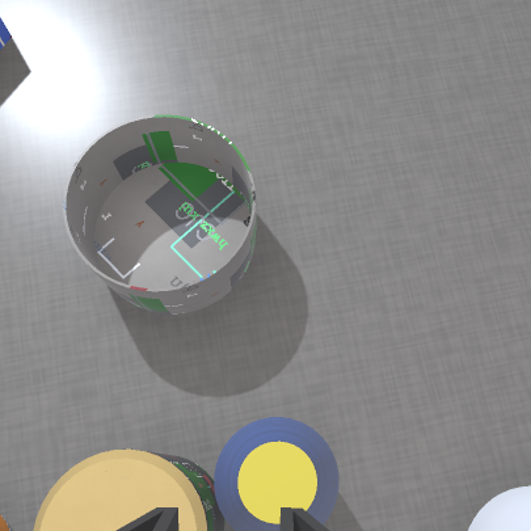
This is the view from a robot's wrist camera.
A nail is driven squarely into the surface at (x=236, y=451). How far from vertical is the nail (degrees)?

62°.

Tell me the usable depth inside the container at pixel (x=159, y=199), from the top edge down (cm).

5.2 cm.

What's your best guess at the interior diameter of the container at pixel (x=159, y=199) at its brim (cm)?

10.6 cm.

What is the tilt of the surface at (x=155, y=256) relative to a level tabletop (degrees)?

0°.

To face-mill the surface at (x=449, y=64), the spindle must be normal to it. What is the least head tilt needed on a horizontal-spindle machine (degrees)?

90°.

